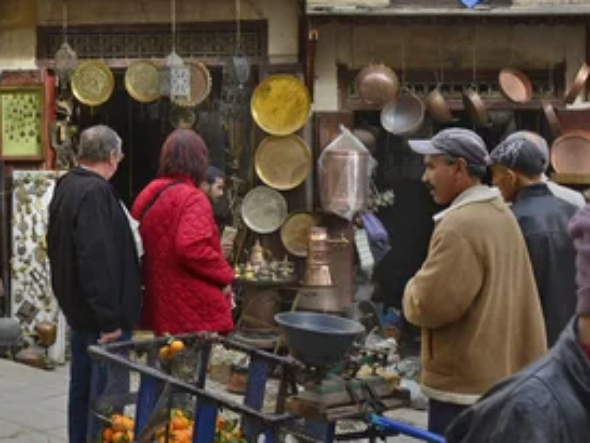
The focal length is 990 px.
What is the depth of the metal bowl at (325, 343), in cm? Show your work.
Endpoints: (275, 322), (365, 331)
True size ≈ 35.3 cm
Size in the image = sqrt((365 - 275)^2 + (331 - 322)^2) = 90 px
Distance = focal length * true size / size in the image = 990 * 35.3 / 90 = 388.3 cm
